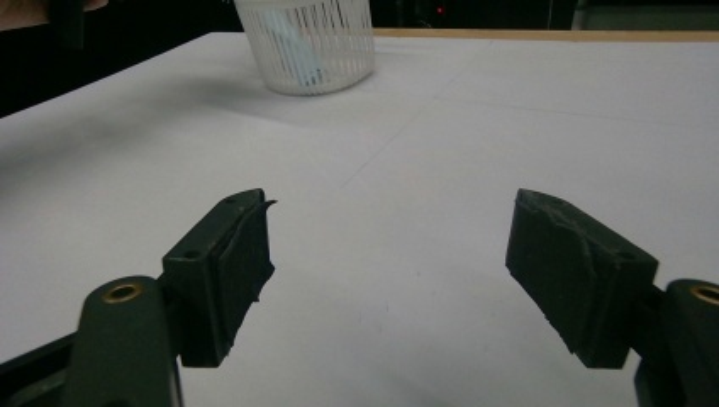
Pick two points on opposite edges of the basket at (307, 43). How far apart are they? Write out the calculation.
Physical span: about 11.8 cm
Opposite edges: (251, 48), (373, 48)
Span in pixels = 373 - 251 = 122 px
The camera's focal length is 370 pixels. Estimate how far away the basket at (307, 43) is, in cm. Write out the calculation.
Depth = focal length * physical span / span in pixels = 370 * 11.8 / 122 = 35.8 cm
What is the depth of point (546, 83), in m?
0.30
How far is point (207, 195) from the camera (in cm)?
25.3
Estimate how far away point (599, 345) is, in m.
0.07
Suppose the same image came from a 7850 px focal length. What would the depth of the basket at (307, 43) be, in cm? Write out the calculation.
Depth = focal length * physical span / span in pixels = 7850 * 11.8 / 122 = 759.3 cm
